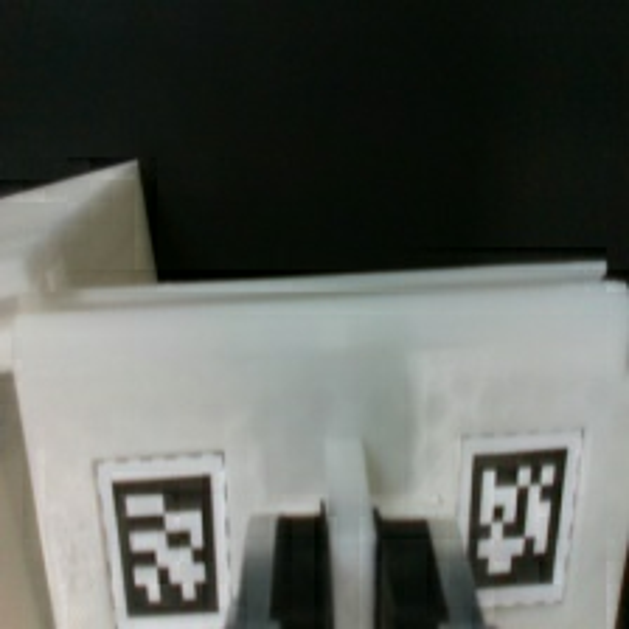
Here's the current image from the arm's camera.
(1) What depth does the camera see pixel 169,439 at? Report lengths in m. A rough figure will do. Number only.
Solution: 0.11
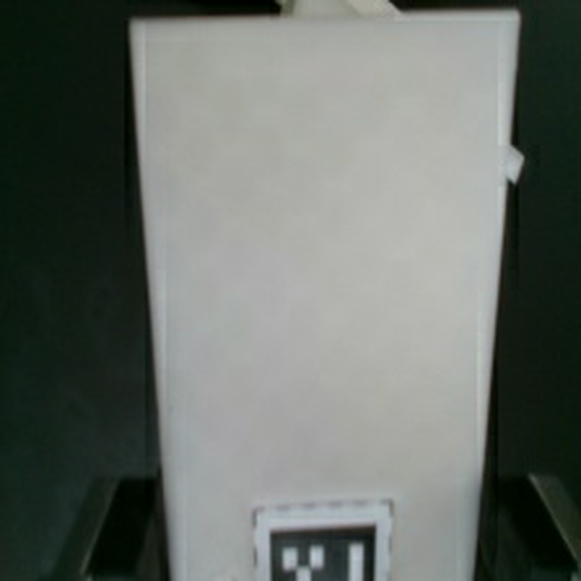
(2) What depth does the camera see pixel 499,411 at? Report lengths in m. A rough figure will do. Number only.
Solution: 0.27
